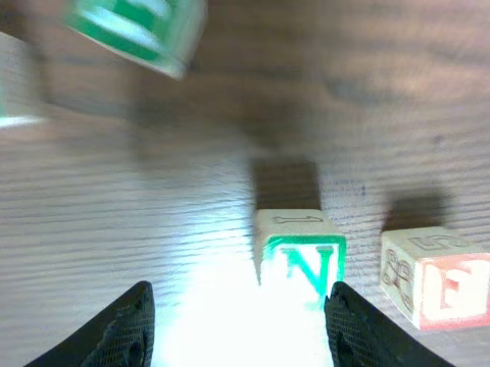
Question: In order to align with the light-wood cube at (300, 248), should the arm translate left or right? Reply in plain English.
Answer: The side of the gripper that the light-wood cube at (300, 248) is on is the right.

Question: Tell me whether the jaws would still fall short of the light-wood cube at (300, 248) once pushed 0.01 meters along their axis.
Answer: Yep

